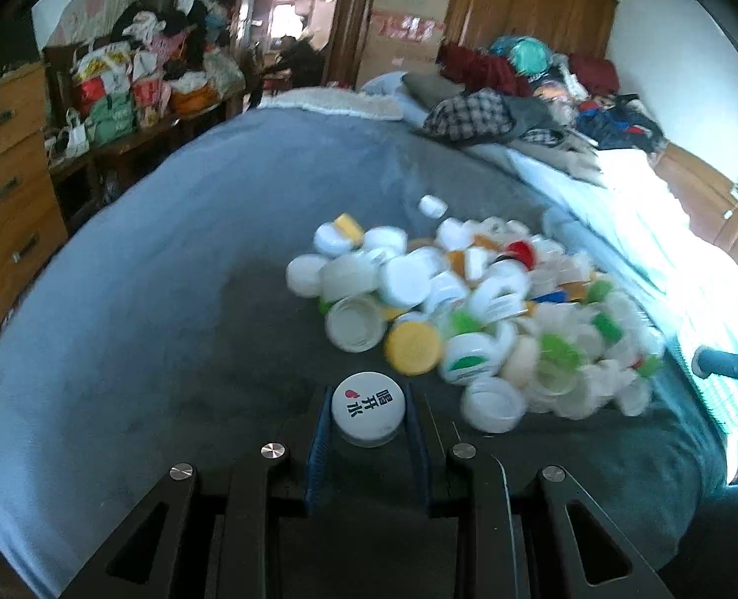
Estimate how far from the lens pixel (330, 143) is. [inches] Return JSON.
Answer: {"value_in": 18.4}
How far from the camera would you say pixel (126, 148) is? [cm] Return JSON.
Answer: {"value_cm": 70.6}
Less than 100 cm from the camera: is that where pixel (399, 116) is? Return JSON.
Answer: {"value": true}
